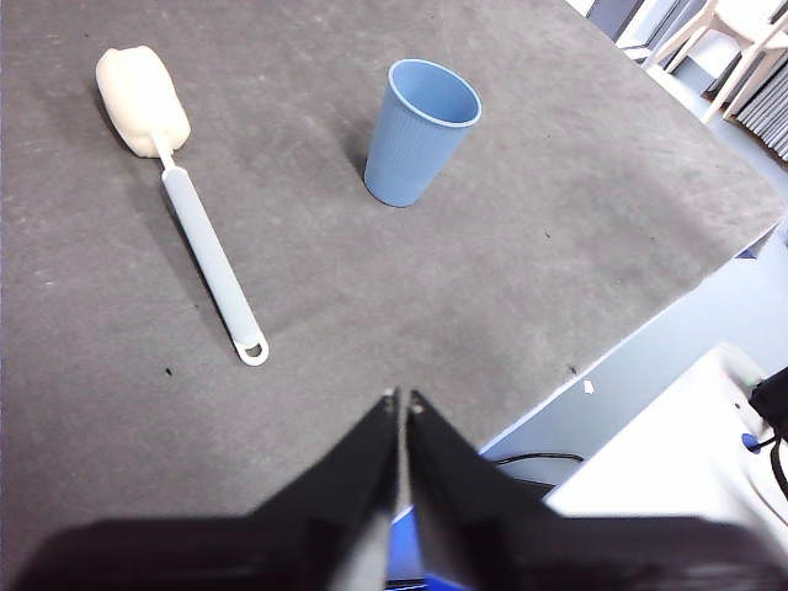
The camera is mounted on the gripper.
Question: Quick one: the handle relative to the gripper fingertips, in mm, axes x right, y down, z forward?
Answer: (-101, 5, 239)

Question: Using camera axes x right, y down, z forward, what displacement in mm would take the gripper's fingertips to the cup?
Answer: (18, -150, 314)

